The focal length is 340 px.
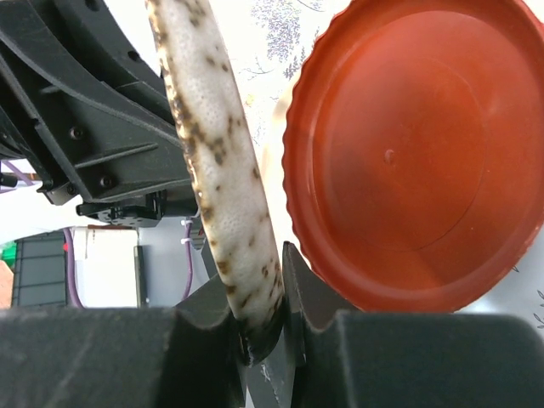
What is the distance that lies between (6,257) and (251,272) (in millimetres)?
2334

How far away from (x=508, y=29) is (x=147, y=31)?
568 millimetres

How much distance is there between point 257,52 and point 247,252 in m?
0.325

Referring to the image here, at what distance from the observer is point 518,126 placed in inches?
5.14

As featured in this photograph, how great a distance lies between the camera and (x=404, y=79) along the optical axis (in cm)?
17.8

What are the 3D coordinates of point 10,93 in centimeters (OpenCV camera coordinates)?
(-12.8, -5.6, 16.2)

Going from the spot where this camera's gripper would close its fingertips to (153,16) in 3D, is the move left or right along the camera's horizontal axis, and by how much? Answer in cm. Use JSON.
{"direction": "left", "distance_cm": 1.7}

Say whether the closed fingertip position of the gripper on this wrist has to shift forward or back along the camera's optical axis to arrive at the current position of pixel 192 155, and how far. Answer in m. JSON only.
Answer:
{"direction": "back", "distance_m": 0.094}

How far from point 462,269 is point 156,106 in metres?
0.171

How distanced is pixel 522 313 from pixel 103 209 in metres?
0.372

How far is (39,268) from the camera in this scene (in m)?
1.898

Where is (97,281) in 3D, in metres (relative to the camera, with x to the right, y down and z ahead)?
(-0.476, 0.201, 0.902)

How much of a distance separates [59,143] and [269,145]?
18.8 centimetres

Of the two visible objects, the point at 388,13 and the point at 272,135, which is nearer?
the point at 388,13

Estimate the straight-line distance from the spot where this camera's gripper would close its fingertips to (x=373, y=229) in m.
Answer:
0.079

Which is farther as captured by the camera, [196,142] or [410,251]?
[410,251]

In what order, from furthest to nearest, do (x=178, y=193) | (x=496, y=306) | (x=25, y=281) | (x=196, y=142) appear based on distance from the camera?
(x=25, y=281) > (x=178, y=193) > (x=496, y=306) > (x=196, y=142)

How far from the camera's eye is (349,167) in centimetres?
21.3

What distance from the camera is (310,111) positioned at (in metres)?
0.240

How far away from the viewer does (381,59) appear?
190mm

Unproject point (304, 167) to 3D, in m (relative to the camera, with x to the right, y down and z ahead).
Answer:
(0.024, -0.029, 0.248)

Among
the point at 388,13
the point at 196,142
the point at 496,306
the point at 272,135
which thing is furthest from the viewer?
the point at 272,135

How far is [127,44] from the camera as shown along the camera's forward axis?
7.28 inches

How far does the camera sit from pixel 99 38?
171 mm

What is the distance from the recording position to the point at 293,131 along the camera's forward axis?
0.249 m

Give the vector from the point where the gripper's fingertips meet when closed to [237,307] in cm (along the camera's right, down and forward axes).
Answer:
(-0.7, 0.5, -7.0)

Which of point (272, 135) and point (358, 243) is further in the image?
point (272, 135)
